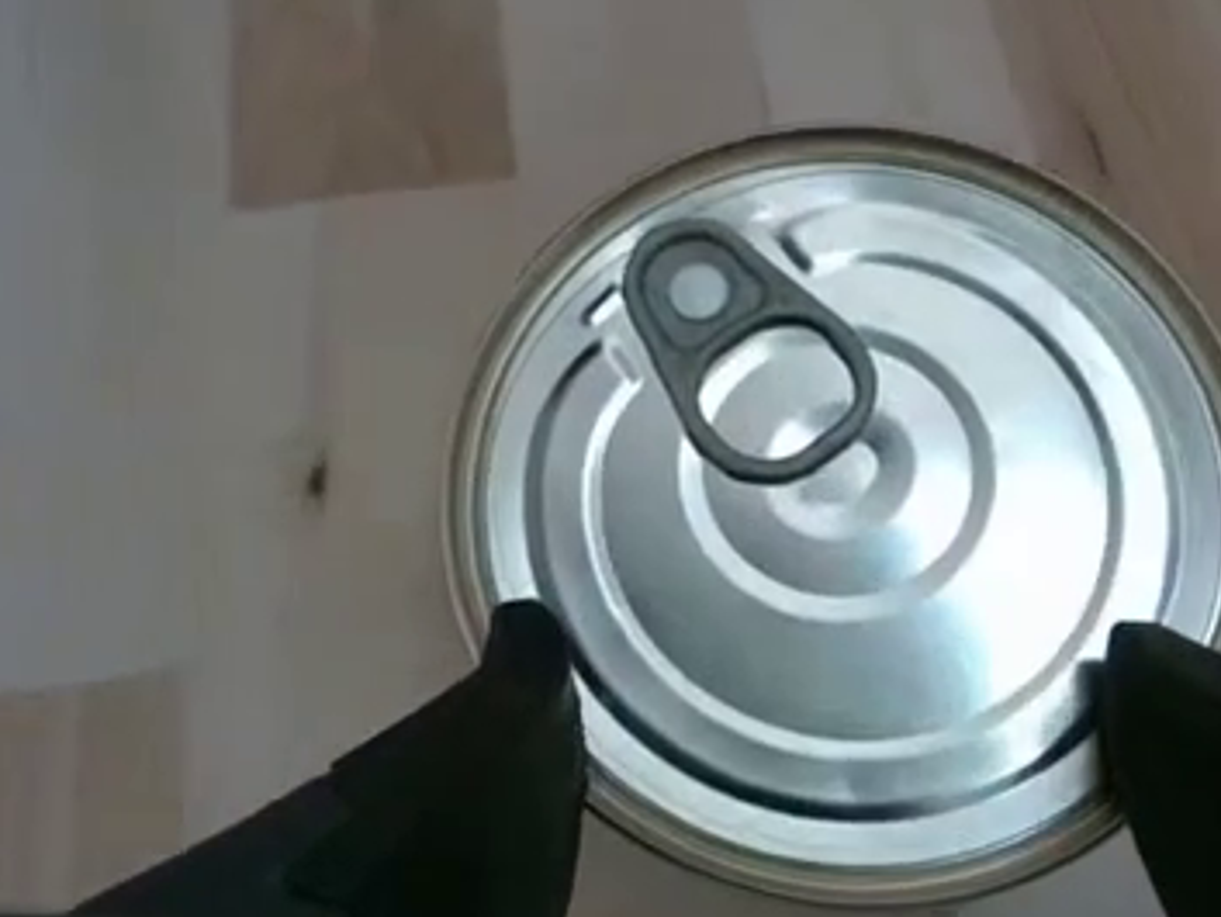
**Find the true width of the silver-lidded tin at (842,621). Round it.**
My estimate is 0.07 metres.

